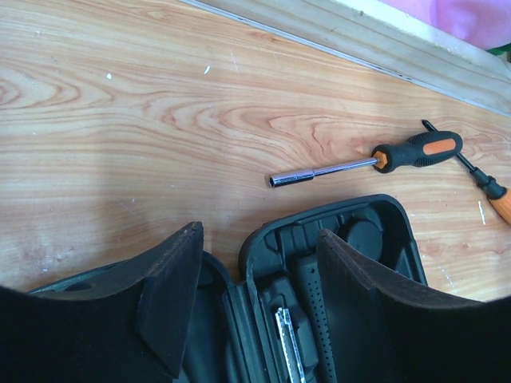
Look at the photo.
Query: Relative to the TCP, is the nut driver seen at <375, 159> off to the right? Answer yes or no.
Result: yes
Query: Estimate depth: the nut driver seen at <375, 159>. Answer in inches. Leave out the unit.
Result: 10.3
